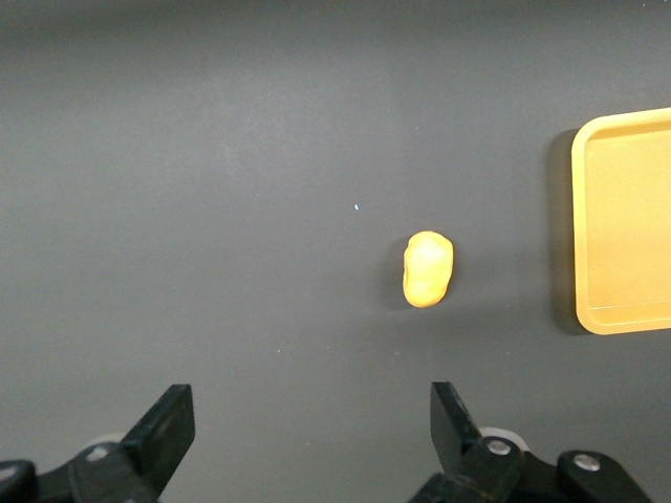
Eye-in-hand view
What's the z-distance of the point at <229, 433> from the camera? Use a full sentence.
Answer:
The distance between the lens and the point at <229, 433> is 58.2 cm.
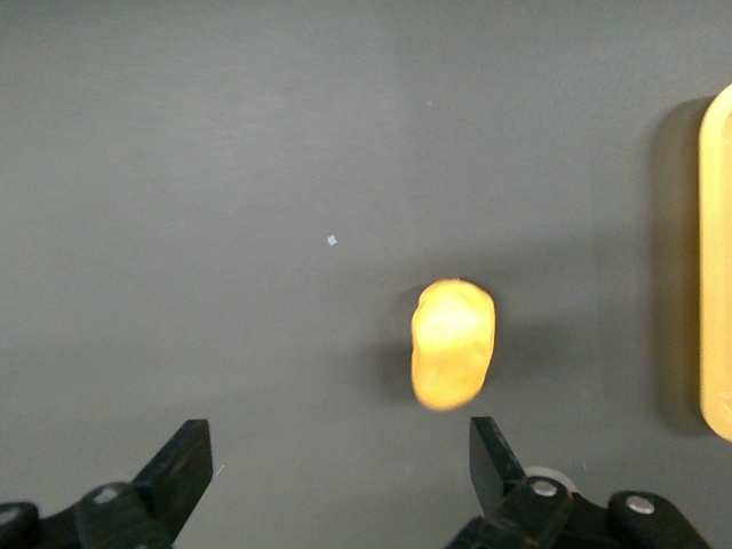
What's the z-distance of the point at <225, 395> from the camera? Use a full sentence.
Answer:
The distance between the lens and the point at <225, 395> is 36.4 cm.
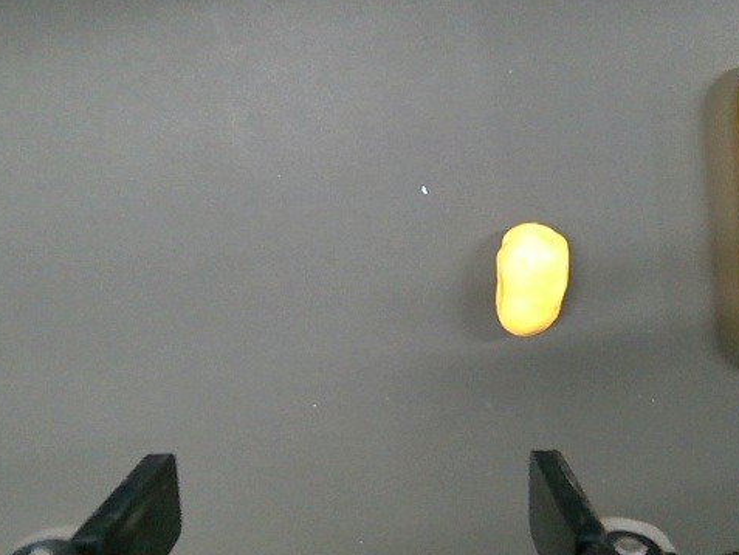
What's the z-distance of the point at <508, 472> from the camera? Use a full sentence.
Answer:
The distance between the lens and the point at <508, 472> is 56.3 cm.
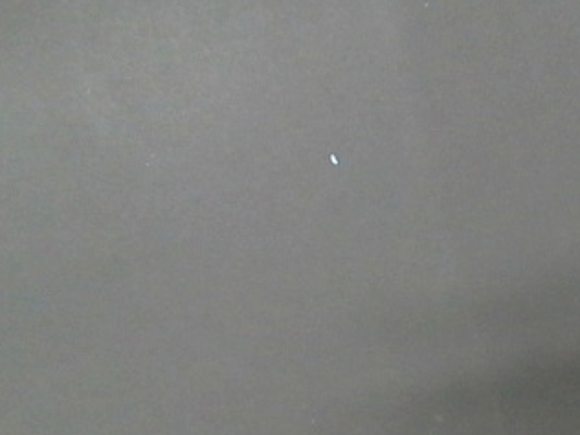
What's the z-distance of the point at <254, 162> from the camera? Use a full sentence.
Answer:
The distance between the lens and the point at <254, 162> is 51.1 cm.
